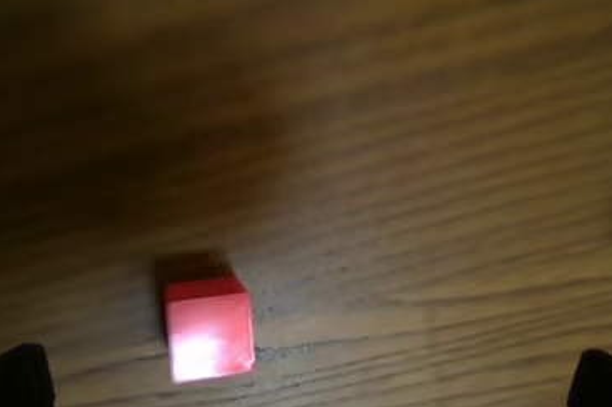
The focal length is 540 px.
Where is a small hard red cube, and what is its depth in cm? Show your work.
Location: (209, 304)
Edge pixels: (205, 280), (215, 377)
Apparent span = √((215 - 205)² + (377 - 280)²) = 98 px
Real span ≈ 3.0 cm
Depth = focal length · real span / apparent span = 540 · 3.0 / 98 = 16.5 cm
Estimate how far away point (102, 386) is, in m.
0.187
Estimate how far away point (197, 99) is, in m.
0.193
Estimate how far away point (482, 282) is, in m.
0.225
